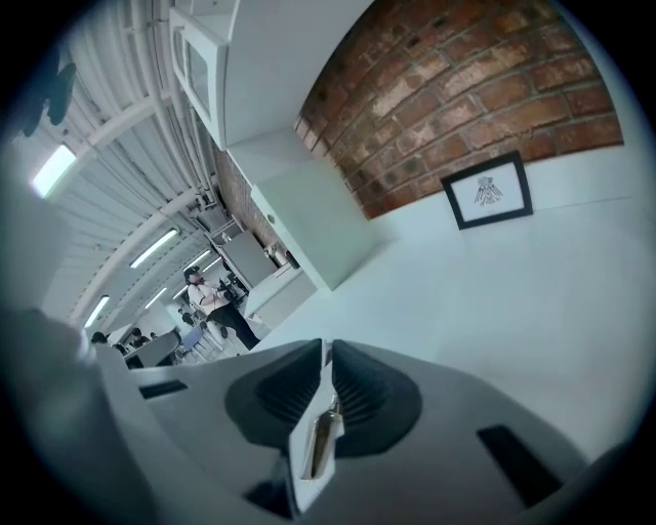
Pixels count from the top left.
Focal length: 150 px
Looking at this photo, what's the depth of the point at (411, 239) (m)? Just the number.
0.380
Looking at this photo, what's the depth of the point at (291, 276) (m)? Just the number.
1.034
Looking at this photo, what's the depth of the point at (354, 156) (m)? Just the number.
0.439
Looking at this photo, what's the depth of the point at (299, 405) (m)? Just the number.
0.075
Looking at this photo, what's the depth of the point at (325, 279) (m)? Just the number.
0.384
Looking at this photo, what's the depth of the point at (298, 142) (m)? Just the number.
0.438
